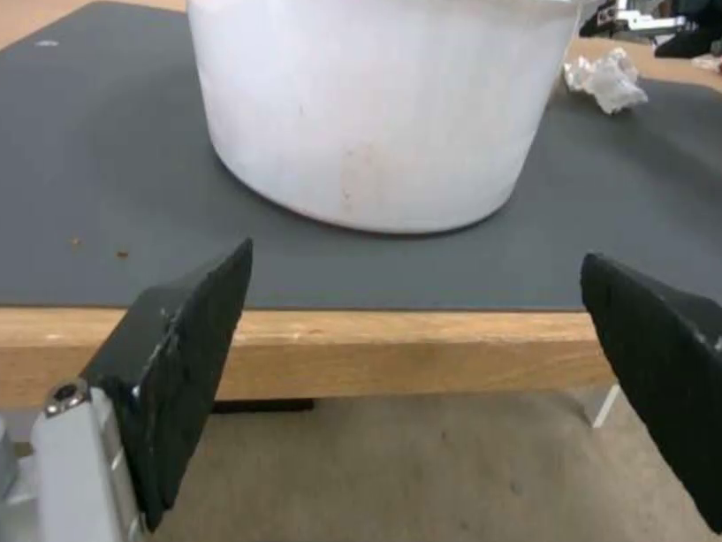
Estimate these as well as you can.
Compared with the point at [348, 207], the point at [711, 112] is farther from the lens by 27.4 centimetres.
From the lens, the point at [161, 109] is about 27.3 centimetres away.
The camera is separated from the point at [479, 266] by 19.6 centimetres.
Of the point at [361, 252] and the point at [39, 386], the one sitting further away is the point at [361, 252].
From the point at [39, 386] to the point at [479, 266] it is 17.4 centimetres.
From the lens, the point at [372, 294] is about 17.5 centimetres away.
